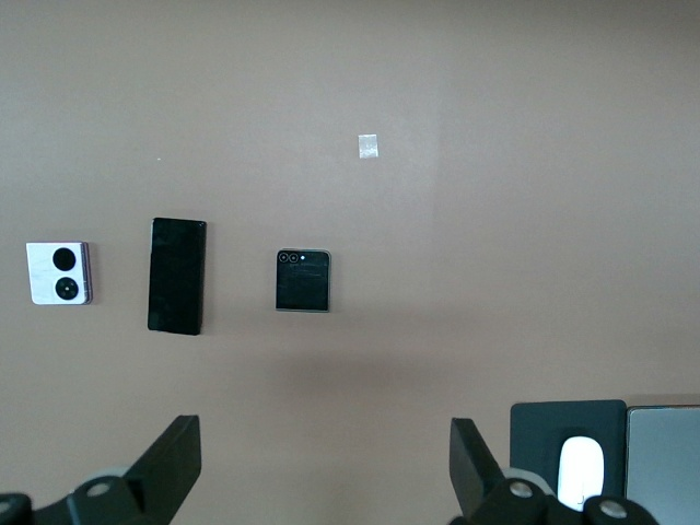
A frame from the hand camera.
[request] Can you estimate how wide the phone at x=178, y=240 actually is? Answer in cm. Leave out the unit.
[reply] 7.3
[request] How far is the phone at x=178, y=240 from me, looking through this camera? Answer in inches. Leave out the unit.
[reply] 22.4
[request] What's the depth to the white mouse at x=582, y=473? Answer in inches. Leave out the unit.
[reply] 23.2
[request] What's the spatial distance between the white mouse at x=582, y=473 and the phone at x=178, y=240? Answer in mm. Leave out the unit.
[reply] 645
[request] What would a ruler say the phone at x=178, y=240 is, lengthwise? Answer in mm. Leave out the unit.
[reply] 156
